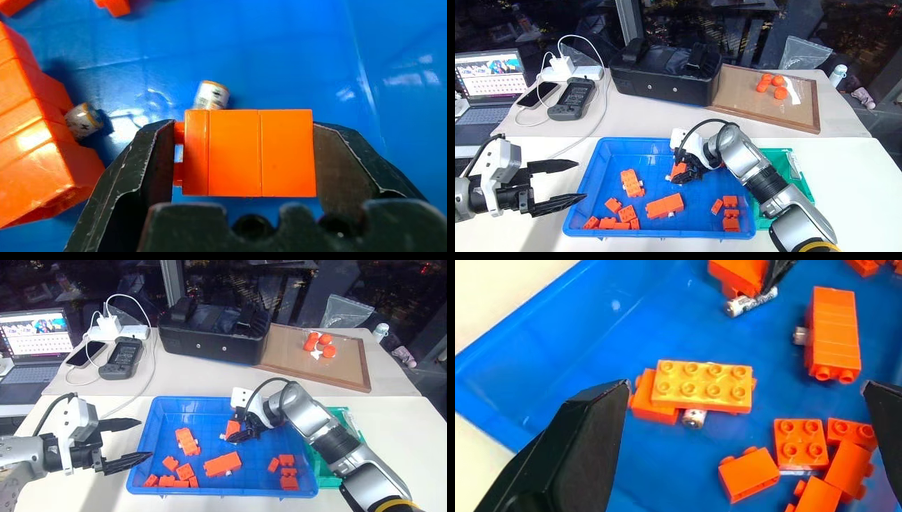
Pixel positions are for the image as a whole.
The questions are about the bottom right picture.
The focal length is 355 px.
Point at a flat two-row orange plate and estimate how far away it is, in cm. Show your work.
Location: (700, 385)
Edge pixels: (653, 382), (752, 390)
Size in the image = √((752 - 653)² + (390 - 382)²) = 99 px
Actual size ≈ 5.9 cm
Distance = focal length · actual size / size in the image = 355 · 5.9 / 99 = 21.2 cm
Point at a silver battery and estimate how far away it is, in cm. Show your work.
Location: (752, 302)
Edge pixels: (726, 311), (777, 289)
Size in the image = √((777 - 726)² + (311 - 289)²) = 56 px
Actual size ≈ 4.5 cm
Distance = focal length · actual size / size in the image = 355 · 4.5 / 56 = 28.5 cm
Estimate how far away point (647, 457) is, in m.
0.209
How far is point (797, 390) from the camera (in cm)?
23.9
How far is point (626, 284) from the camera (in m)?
0.261
